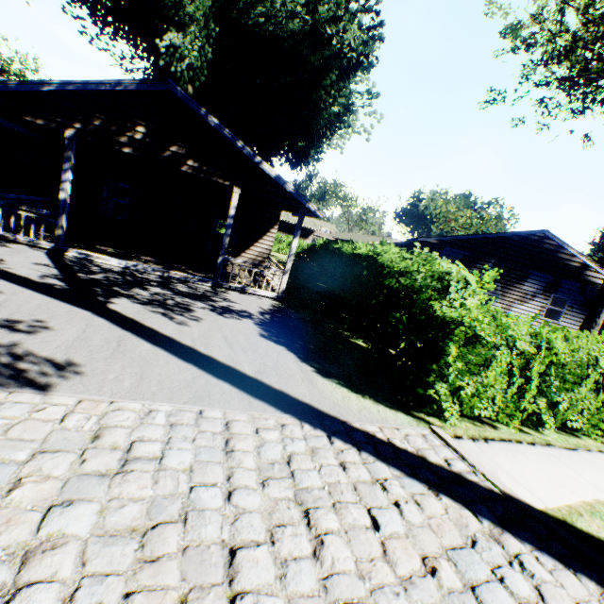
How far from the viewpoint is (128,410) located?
3.71m

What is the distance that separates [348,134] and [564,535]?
29.3 m

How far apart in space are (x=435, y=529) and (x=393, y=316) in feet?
11.7

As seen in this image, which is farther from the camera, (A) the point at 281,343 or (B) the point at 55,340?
(A) the point at 281,343

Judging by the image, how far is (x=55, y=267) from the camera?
819 centimetres

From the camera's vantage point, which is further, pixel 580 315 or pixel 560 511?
pixel 580 315

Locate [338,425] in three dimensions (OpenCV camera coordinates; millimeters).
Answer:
(563, 1907, 4676)

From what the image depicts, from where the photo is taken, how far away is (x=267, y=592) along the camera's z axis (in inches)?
87.0

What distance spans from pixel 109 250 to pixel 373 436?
38.4 feet

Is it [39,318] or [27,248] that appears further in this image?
[27,248]

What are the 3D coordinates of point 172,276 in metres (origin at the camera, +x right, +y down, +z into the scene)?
(-4.53, -0.91, 10.53)

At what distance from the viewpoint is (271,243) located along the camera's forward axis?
53.4 feet

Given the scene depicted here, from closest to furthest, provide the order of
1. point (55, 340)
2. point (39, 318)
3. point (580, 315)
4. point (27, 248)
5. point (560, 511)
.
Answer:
point (560, 511), point (55, 340), point (39, 318), point (27, 248), point (580, 315)

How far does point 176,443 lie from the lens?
133 inches

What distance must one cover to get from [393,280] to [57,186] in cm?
1526

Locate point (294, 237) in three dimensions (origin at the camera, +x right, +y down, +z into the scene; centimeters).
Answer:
(-27, -246, 1149)

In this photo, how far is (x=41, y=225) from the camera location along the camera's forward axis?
1264 centimetres

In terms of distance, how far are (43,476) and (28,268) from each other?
23.5 ft

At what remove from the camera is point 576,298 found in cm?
1755

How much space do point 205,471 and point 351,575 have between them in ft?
5.29

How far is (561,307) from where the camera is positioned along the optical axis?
20.8 m

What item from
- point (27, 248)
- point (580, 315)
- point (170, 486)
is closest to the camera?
point (170, 486)

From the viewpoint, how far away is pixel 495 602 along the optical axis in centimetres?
263
